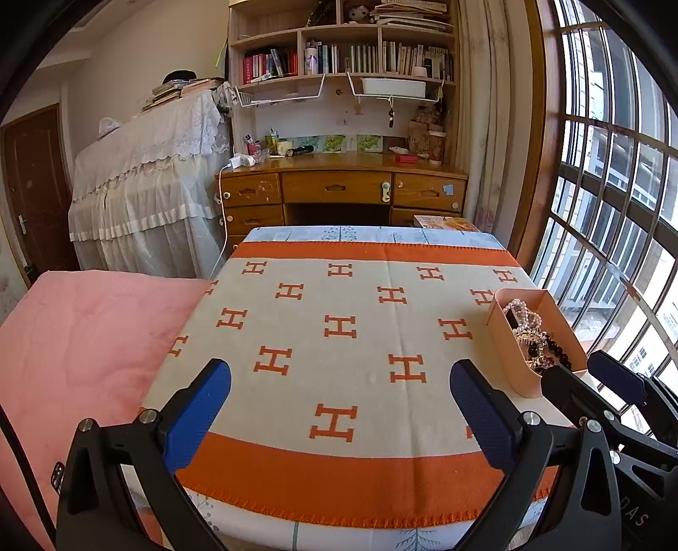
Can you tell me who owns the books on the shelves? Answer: No, I can't tell who owns the books from this photo.
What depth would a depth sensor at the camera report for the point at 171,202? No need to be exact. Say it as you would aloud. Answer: one hundred eight centimetres
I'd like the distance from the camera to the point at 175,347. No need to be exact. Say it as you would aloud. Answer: thirty-four centimetres
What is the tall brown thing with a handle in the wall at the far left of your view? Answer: It is a closed door.
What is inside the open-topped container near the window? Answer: Beaded strands that look like jewelry, some pale and some black, are inside it.
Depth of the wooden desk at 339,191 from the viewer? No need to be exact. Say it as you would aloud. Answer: one hundred nine centimetres
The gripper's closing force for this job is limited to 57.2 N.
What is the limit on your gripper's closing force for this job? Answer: The closing force is limited to 57.2 N.
